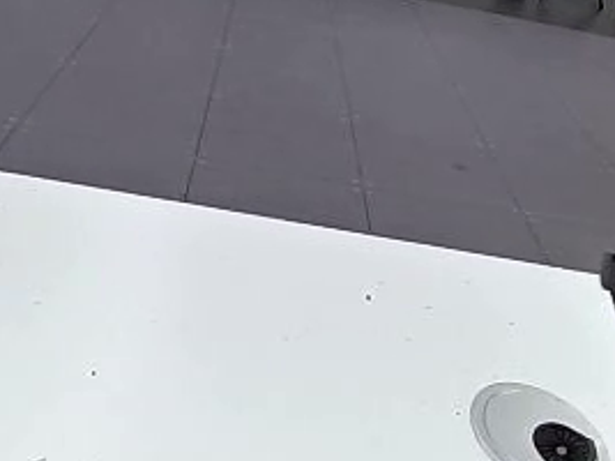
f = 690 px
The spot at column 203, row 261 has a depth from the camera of 37.0 cm.
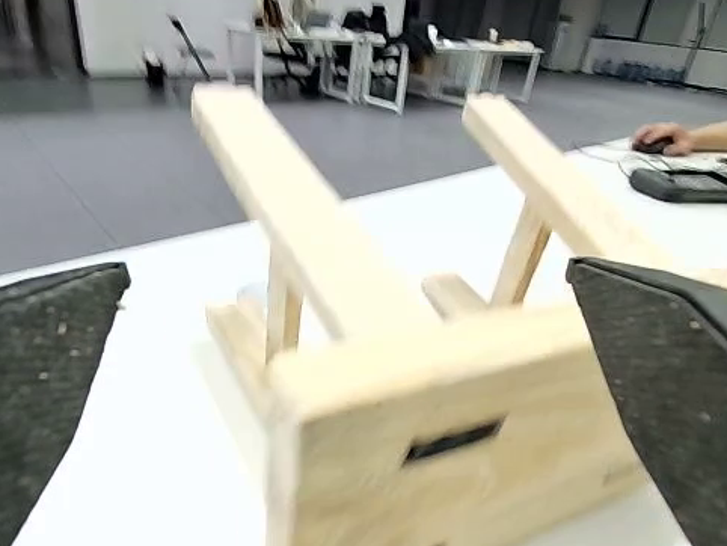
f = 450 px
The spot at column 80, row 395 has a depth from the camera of 8.8 cm.
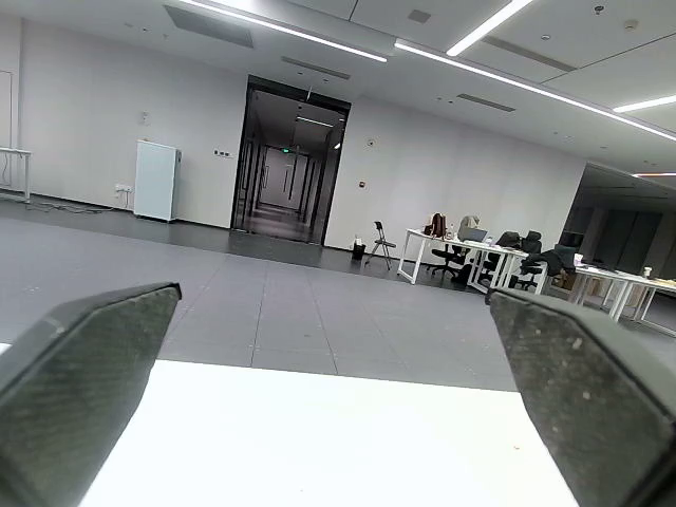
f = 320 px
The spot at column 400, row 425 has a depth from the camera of 35.9 cm.
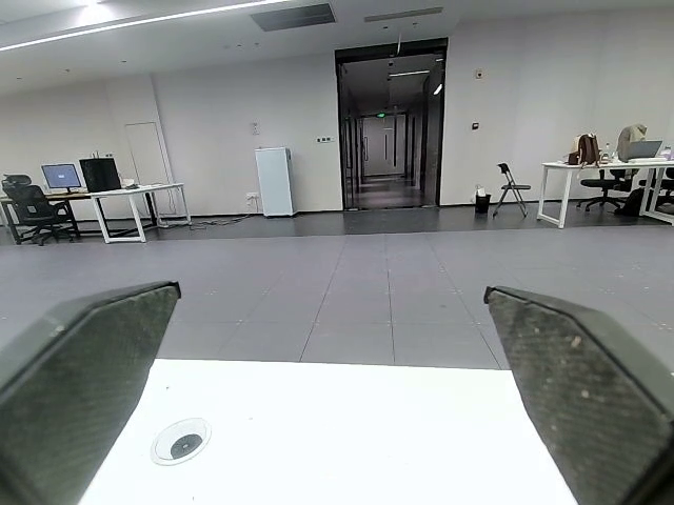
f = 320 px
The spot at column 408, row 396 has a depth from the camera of 36.1 cm.
